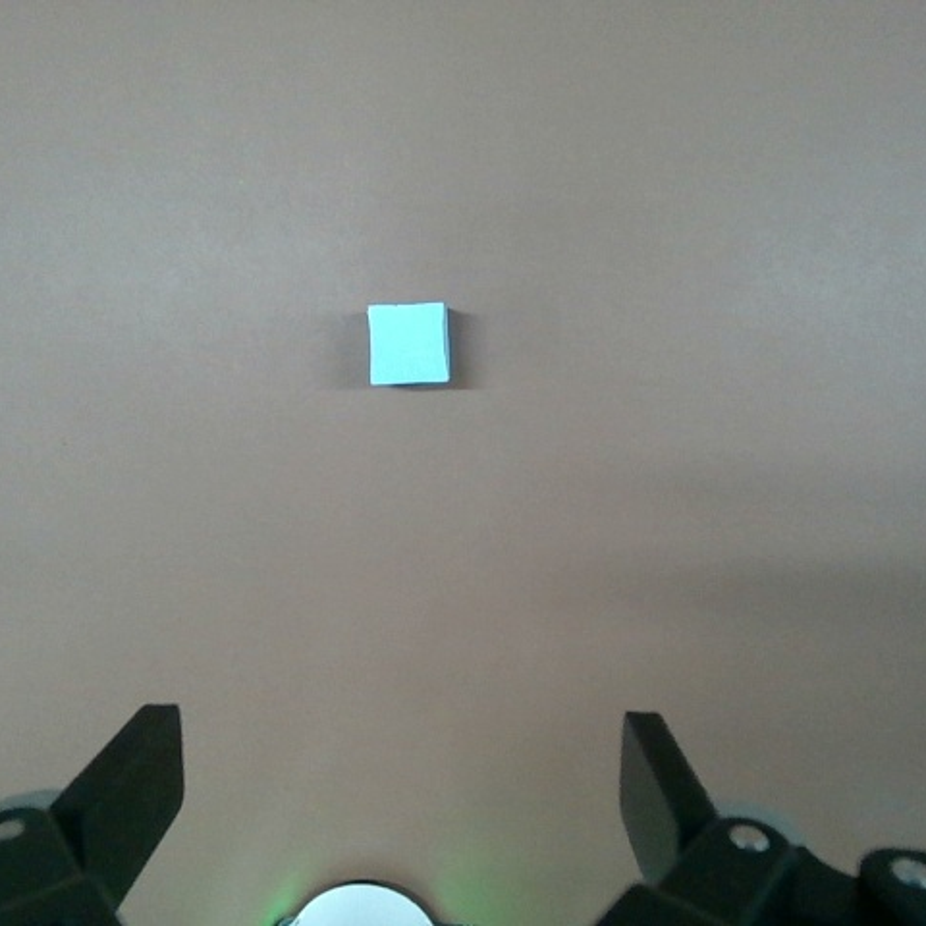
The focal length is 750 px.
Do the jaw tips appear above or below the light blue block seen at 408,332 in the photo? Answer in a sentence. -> In the photo, the jaw tips are below the light blue block seen at 408,332.
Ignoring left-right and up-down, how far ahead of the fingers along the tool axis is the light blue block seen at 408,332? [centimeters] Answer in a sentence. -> The approach depth from the fingertips to the light blue block seen at 408,332 is about 42.8 centimeters.
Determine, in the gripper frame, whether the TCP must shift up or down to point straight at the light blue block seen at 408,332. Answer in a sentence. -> In the gripper's own frame, pointing straight at the light blue block seen at 408,332 requires the gripper to move up.
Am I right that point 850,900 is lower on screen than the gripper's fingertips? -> Yes.
